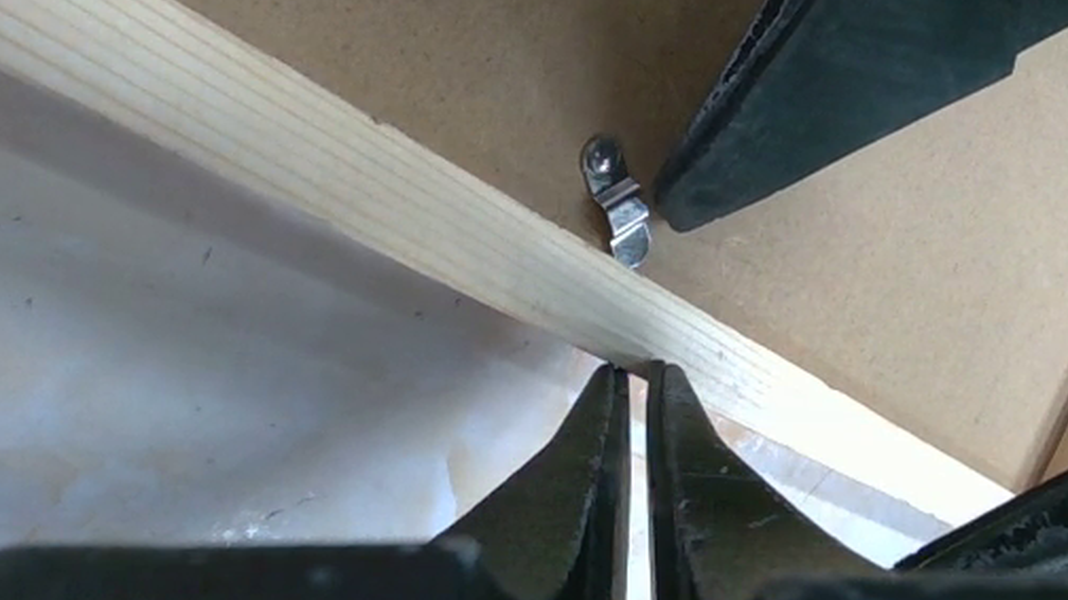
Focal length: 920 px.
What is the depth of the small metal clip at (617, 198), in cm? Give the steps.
Actual span ≈ 2.3 cm
Opposite edges: (594, 136), (641, 261)
Span in pixels = √((641 − 594)² + (261 − 136)²) = 134 px
Depth = focal length × actual span / span in pixels = 920 × 2.3 / 134 = 15.8 cm
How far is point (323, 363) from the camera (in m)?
0.136
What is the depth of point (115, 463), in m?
0.122
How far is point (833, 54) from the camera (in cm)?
13.2
